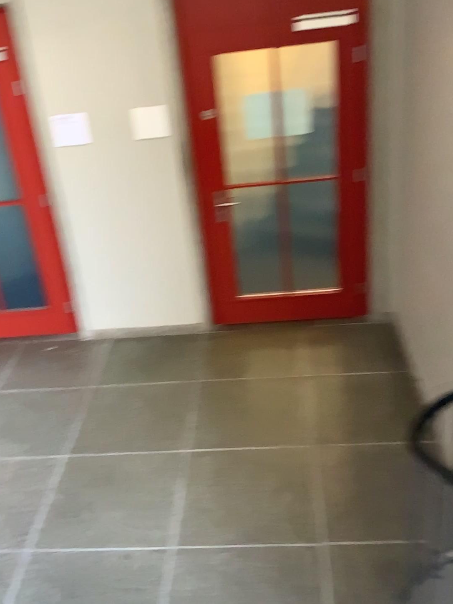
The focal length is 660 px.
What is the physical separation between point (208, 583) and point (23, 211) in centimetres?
285

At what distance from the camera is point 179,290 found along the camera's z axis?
490cm

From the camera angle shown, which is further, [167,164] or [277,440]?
[167,164]

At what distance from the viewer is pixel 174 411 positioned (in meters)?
4.19

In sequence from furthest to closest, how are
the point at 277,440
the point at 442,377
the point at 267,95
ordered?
the point at 267,95, the point at 277,440, the point at 442,377

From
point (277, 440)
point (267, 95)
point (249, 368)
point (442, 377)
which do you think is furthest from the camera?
point (249, 368)

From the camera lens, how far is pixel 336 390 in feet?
13.9

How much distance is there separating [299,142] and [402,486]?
2.25 meters

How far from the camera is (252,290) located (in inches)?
195

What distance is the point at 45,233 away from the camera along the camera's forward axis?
4.74 metres

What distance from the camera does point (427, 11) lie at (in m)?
3.26

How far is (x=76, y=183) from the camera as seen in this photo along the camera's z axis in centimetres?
451

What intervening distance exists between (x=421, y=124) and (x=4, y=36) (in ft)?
8.63

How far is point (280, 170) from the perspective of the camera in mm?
4514

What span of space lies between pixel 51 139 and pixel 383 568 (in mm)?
3231

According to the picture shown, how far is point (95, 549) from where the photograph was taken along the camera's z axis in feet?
10.8

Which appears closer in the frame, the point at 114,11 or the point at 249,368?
the point at 114,11

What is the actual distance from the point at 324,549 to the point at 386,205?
7.59 ft

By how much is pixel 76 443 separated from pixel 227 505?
1.07m

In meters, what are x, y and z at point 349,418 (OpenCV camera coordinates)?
(0.72, 0.68, 3.97)

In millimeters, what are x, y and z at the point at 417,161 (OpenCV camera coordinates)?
(1054, -773, 3653)

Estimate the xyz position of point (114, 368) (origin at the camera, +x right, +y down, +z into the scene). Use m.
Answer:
(-0.79, 0.46, 4.68)
